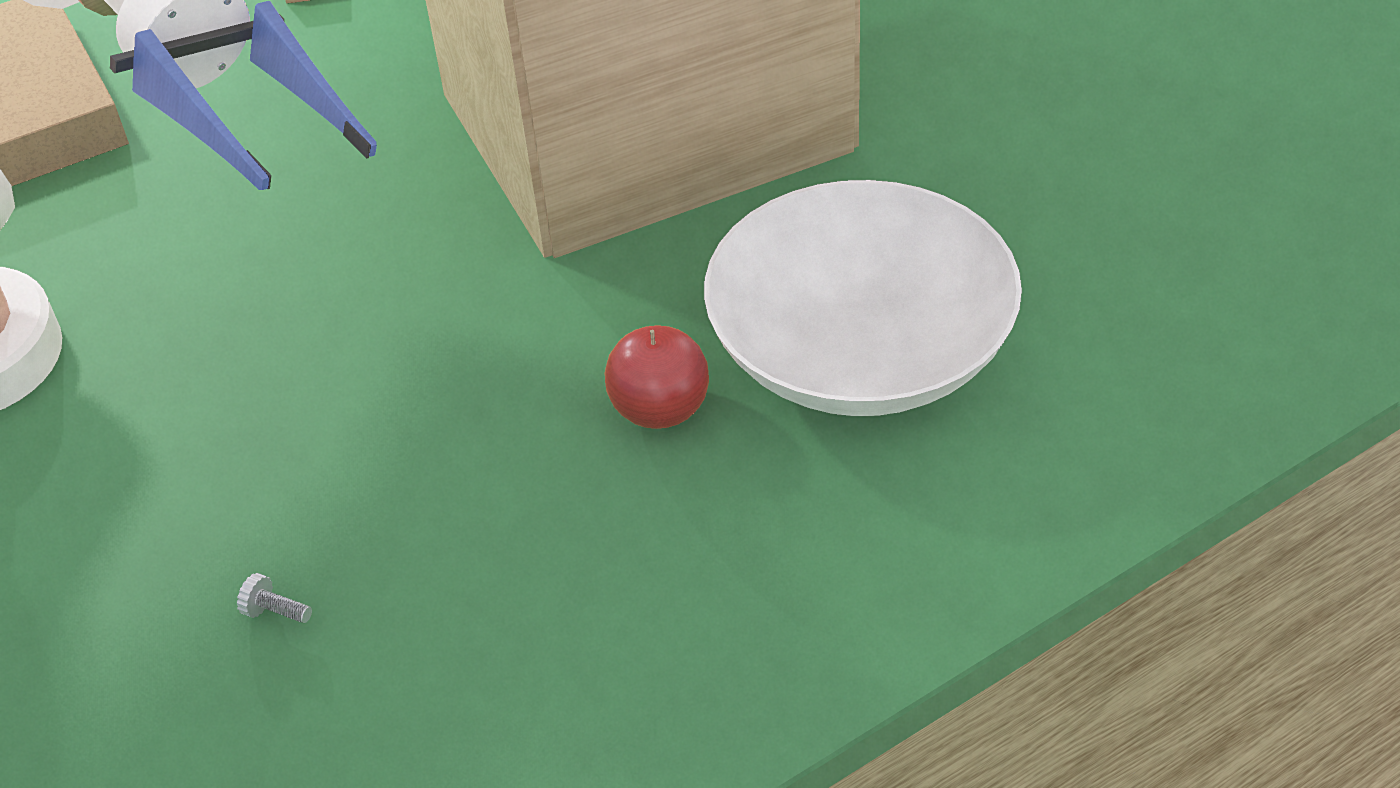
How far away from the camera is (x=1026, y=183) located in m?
1.25

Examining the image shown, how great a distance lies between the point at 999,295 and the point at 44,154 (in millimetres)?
667

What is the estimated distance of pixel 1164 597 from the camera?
5.822 feet

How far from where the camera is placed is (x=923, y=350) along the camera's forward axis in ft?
3.76

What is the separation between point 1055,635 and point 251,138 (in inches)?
26.45

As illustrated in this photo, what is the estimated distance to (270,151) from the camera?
131.8cm

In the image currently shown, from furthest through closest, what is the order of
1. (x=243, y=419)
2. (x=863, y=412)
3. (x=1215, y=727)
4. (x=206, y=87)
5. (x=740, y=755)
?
(x=1215, y=727) → (x=206, y=87) → (x=243, y=419) → (x=863, y=412) → (x=740, y=755)

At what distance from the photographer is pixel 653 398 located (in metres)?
1.08

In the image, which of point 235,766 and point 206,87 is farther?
point 206,87

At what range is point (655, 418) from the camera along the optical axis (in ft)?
3.58

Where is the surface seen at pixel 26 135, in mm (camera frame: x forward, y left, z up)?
(1287, 462, 177)

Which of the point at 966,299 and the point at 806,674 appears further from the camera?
the point at 966,299

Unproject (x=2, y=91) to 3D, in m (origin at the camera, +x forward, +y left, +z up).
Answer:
(1.321, 0.491, 0.213)

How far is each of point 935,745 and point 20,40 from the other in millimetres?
961

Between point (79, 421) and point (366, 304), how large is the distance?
0.625ft

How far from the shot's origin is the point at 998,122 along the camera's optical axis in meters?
1.29

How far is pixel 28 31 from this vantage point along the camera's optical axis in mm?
1368

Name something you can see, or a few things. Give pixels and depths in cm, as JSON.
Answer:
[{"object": "bowl", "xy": [862, 296], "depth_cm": 118.1}]
